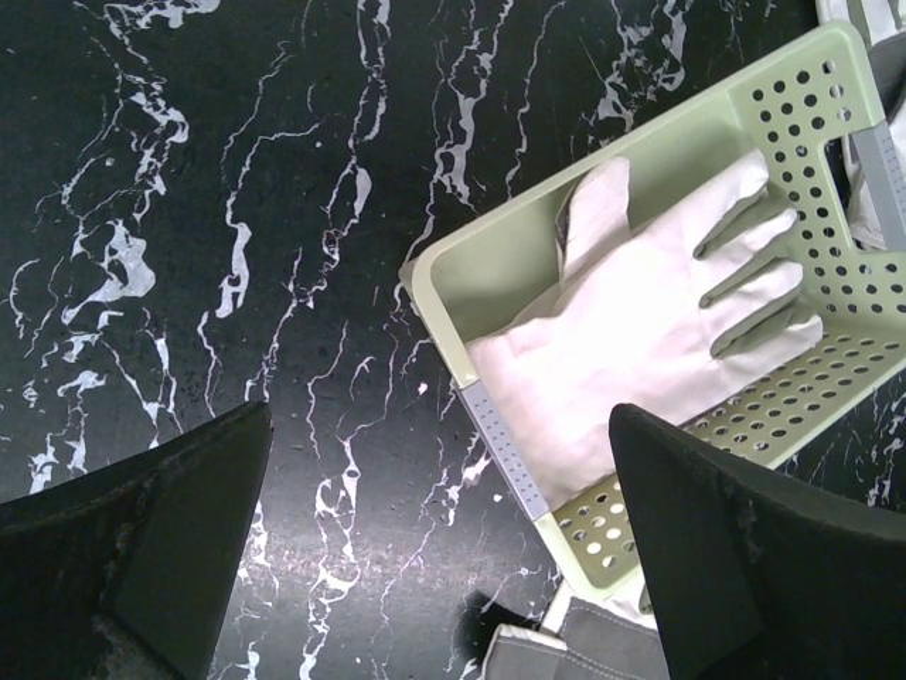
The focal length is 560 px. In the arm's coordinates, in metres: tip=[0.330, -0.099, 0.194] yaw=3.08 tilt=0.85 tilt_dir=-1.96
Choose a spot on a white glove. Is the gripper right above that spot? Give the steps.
White glove: pixel (633, 326)
Spot straight below the gripper: (336, 352)
Offset right in the picture ≈ 0.179 m
Offset up in the picture ≈ 0.015 m
Picture right, in the arm's axes = (cos(yaw), sin(yaw)) = (cos(3.08), sin(3.08)) = (-0.998, 0.062)
Picture up, in the arm's axes = (-sin(yaw), cos(yaw)) = (-0.062, -0.998)
Move = offset right × picture right + offset up × picture up = 0.179 × (-0.998, 0.062) + 0.015 × (-0.062, -0.998) = (-0.180, -0.004) m
Goal = tip + move = (0.330, -0.099) + (-0.180, -0.004) = (0.150, -0.103) m
Length of the move = √((-0.180)² + (-0.004)²) = 0.180 m
Lined up (within 0.02 m)? 0.180 ≥ 0.02, so no
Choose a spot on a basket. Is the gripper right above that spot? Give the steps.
Basket: pixel (810, 95)
Spot straight below the gripper: (336, 352)
Offset right in the picture ≈ 0.278 m
Offset up in the picture ≈ 0.156 m
Picture right, in the arm's axes = (cos(yaw), sin(yaw)) = (cos(3.08), sin(3.08)) = (-0.998, 0.062)
Picture up, in the arm's axes = (-sin(yaw), cos(yaw)) = (-0.062, -0.998)
Move = offset right × picture right + offset up × picture up = 0.278 × (-0.998, 0.062) + 0.156 × (-0.062, -0.998) = (-0.287, -0.138) m
Goal = tip + move = (0.330, -0.099) + (-0.287, -0.138) = (0.043, -0.237) m
Length of the move = √((-0.287)² + (-0.138)²) = 0.318 m
Lined up (within 0.02 m)? 0.318 ≥ 0.02, so no
